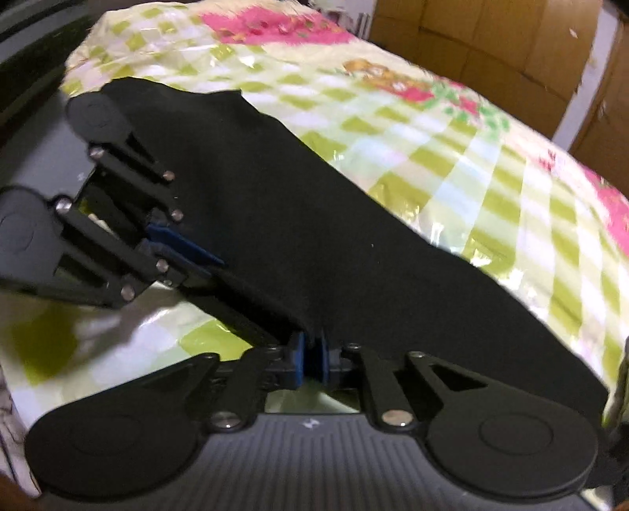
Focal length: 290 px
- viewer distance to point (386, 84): 61.7 centimeters.
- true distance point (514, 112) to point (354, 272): 231.8 centimeters.
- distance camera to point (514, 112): 155.5 centimeters.
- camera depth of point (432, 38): 160.5 centimeters.
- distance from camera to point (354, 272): 17.4 centimeters.
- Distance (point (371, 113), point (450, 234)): 28.0 centimeters.
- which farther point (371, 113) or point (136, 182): Point (371, 113).
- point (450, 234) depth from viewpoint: 26.4 centimeters.
